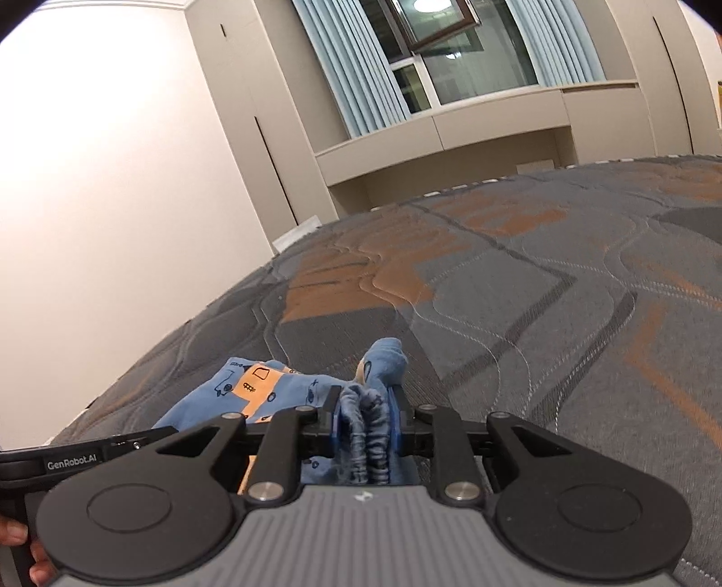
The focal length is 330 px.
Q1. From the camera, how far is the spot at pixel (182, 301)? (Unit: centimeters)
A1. 156.0

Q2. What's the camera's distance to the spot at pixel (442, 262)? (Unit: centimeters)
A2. 52.7

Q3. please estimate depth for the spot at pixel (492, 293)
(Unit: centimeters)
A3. 38.0

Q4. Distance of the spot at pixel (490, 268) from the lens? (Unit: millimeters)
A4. 446

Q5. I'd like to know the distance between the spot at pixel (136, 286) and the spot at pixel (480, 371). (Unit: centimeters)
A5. 163.1

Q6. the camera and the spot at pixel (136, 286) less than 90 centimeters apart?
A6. No

